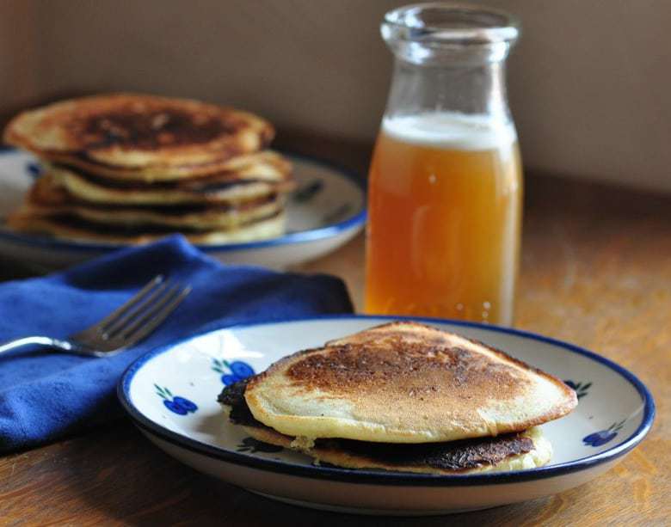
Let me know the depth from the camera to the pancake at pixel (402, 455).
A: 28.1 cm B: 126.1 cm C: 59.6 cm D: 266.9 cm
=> C
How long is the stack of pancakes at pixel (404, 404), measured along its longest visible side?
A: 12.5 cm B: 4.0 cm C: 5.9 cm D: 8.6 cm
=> A
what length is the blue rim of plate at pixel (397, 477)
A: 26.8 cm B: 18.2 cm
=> B
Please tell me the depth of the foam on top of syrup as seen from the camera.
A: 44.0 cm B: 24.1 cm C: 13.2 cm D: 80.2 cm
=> D
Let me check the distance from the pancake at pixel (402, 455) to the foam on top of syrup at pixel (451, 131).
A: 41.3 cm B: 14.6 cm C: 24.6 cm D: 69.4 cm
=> C
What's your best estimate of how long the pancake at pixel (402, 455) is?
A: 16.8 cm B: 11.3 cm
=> B
